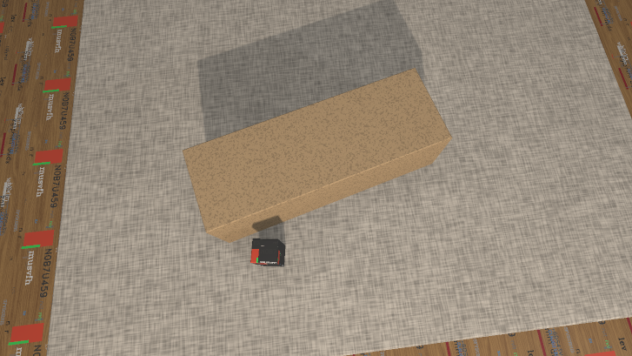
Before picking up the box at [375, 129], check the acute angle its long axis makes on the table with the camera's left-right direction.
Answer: 21 deg.
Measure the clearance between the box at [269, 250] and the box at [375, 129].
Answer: 1.4 cm.
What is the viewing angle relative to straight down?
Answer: 16 deg.
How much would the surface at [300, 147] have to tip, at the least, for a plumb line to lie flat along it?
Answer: 90 deg.
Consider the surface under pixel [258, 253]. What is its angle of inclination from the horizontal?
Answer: 0 deg.
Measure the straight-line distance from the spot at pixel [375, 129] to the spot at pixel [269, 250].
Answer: 14.3 cm.
